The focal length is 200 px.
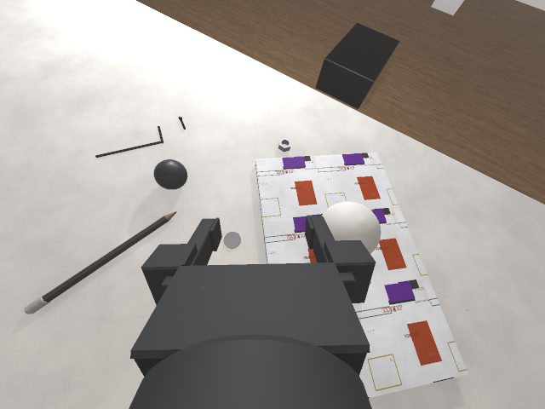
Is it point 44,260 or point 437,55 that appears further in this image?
point 437,55

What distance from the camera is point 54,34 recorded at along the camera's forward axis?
0.32 meters

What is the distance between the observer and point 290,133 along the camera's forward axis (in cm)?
28.6

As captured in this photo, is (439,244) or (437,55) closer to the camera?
(439,244)

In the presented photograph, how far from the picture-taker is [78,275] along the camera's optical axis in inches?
7.19

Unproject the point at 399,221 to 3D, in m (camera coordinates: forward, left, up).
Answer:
(0.233, -0.151, -0.020)

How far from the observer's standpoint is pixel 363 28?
1.46 metres

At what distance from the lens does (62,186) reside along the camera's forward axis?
22.3 cm

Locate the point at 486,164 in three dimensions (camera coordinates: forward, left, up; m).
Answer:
(1.310, -1.434, 0.265)

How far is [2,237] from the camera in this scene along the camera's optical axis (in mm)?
197

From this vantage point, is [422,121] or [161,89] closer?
[161,89]

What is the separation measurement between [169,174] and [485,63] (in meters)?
2.93

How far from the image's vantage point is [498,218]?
0.26 m

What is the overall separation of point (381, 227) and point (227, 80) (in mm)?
317

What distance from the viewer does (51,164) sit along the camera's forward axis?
23.3 centimetres

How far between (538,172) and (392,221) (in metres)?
2.00

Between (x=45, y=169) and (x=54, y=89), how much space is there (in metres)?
0.14
